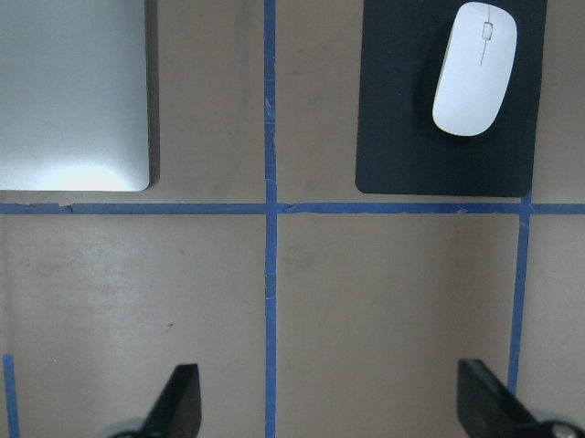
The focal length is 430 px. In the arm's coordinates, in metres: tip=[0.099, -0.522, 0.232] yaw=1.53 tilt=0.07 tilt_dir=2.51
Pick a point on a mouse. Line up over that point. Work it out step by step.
Mouse: pixel (478, 61)
Where the gripper would land: (298, 266)
Error right in the image ≈ 0.155 m
Error up in the image ≈ 0.176 m
Image right, in the arm's axes = (cos(yaw), sin(yaw)) = (cos(1.53), sin(1.53)) = (0.041, 0.999)
Image up, in the arm's axes = (-sin(yaw), cos(yaw)) = (-0.999, 0.041)
Move = error right × image right + error up × image up = 0.155 × (0.041, 0.999) + 0.176 × (-0.999, 0.041) = (-0.169, 0.162) m
New position = tip + move = (0.099, -0.522) + (-0.169, 0.162) = (-0.070, -0.360) m
Length of the move = √((-0.169)² + 0.162²) = 0.234 m
Lined up before the move (within 0.02 m)? 0.234 ≥ 0.02, so no
